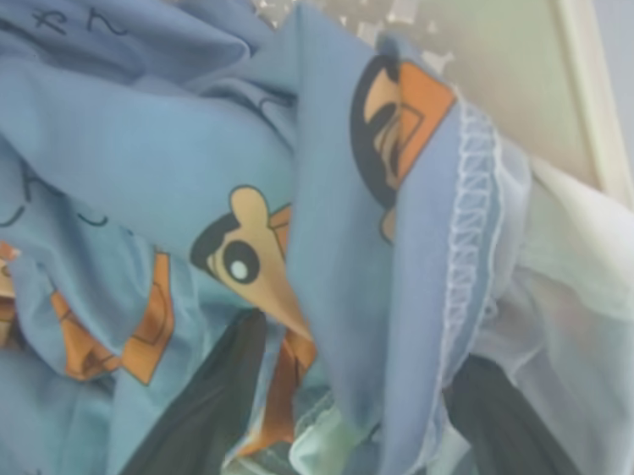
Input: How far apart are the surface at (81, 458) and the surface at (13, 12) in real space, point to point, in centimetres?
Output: Estimated: 11.8 centimetres.
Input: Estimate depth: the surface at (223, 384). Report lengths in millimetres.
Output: Somewhere near 80 millimetres.
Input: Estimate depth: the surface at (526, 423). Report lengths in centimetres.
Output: It's about 6.6 centimetres away.
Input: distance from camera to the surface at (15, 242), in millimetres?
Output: I'd say 111 millimetres.
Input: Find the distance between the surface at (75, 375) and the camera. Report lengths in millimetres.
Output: Roughly 120 millimetres from the viewpoint.
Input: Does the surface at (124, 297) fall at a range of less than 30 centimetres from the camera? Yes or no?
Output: yes
